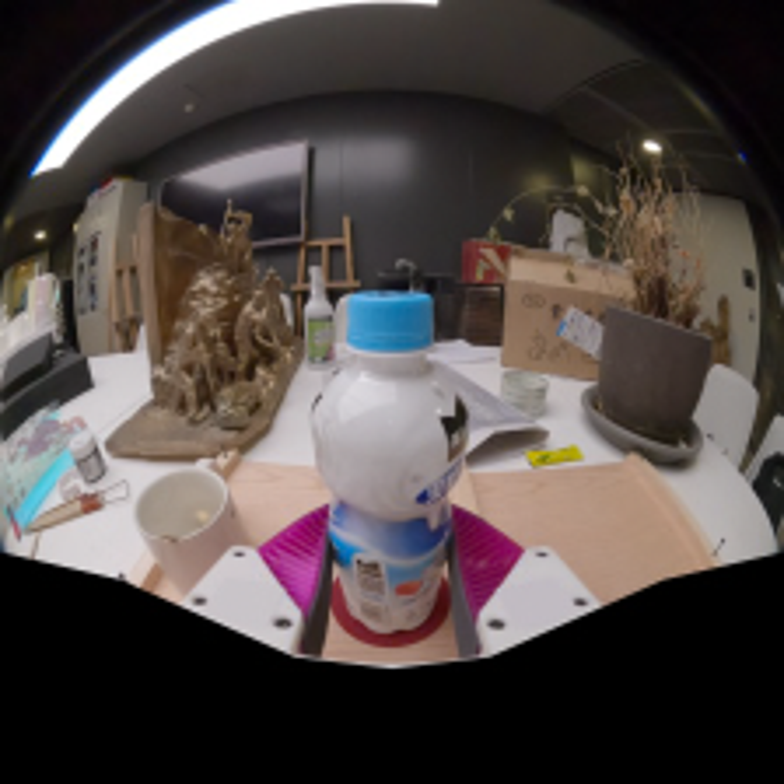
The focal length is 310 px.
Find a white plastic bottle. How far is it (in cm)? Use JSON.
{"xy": [390, 442], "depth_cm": 8.9}
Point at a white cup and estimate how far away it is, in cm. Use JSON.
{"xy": [187, 519], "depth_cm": 20.4}
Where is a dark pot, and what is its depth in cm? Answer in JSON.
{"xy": [652, 372], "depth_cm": 30.6}
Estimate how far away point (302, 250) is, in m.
2.054
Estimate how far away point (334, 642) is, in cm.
15.0
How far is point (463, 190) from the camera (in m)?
1.978
